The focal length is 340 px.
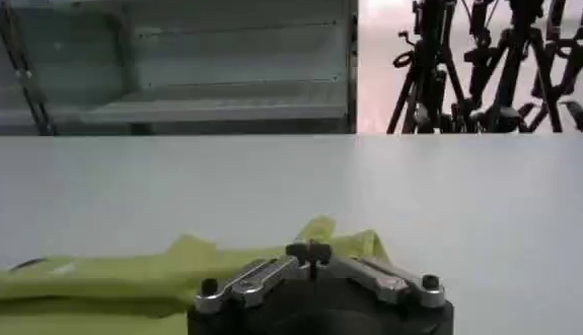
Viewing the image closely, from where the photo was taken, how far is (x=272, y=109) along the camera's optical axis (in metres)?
1.042

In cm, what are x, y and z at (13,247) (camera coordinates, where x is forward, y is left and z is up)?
(33.2, 27.3, -7.8)

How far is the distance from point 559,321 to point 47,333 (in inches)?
14.06

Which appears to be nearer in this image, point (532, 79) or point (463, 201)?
point (463, 201)

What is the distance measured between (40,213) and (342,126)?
1096mm

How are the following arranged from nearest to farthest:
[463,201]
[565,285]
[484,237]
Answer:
[565,285]
[484,237]
[463,201]

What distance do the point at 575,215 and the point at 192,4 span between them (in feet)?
4.489

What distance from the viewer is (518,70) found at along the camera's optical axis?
1042 millimetres

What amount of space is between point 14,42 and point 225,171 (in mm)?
935

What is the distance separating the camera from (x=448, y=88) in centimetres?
115.2

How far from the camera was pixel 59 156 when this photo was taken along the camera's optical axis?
1.875ft

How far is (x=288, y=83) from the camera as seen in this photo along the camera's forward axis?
1.317 meters

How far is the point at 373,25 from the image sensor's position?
124.6 centimetres

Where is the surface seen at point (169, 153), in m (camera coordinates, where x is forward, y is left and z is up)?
(0.549, 0.197, 0.022)

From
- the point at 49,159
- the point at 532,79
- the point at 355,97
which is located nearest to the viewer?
the point at 49,159

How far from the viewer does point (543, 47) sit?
1007 mm

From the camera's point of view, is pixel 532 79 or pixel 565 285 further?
pixel 532 79

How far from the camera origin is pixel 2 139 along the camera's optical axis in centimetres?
69.4

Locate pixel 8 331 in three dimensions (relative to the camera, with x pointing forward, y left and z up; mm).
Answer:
(249, 210, -122)

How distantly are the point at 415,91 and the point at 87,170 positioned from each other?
90.4 centimetres

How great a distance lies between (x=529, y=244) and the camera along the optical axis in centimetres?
28.2

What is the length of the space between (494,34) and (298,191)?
1.026 metres

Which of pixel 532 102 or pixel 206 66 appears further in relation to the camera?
pixel 206 66
